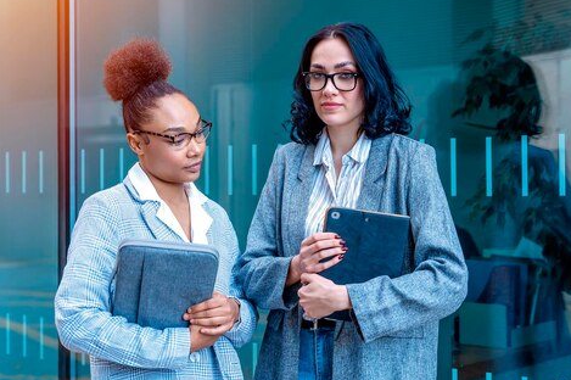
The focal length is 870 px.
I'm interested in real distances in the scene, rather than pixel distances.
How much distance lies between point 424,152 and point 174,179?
64cm

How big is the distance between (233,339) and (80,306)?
0.43 meters

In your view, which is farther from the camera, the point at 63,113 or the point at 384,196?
the point at 63,113

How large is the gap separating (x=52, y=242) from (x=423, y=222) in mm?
2564

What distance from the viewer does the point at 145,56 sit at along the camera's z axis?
7.50 ft

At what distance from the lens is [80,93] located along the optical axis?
4.13 m

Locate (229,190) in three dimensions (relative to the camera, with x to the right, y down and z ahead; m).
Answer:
(-0.23, 0.00, 3.56)

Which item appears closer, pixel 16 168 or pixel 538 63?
pixel 538 63

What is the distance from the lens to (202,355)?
218 cm

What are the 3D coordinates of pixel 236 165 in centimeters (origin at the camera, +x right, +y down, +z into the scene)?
(-20, -10, 353)

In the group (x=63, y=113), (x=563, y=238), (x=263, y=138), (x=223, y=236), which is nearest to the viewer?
(x=223, y=236)

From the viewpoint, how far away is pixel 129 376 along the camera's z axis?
81.6 inches

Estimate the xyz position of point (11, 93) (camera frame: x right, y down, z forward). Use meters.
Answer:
(-1.36, -0.48, 4.29)

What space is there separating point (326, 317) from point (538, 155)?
1070mm

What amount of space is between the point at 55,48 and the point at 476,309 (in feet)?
7.94

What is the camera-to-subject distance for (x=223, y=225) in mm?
2354

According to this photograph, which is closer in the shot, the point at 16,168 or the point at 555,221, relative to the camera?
the point at 555,221

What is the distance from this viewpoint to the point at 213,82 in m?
3.63

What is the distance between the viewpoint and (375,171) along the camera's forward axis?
2175mm

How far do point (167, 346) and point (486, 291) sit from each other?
128cm

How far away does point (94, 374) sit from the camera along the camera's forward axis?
2133 millimetres

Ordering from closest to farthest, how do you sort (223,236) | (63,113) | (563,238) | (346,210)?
1. (346,210)
2. (223,236)
3. (563,238)
4. (63,113)

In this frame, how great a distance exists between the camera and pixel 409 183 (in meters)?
2.12
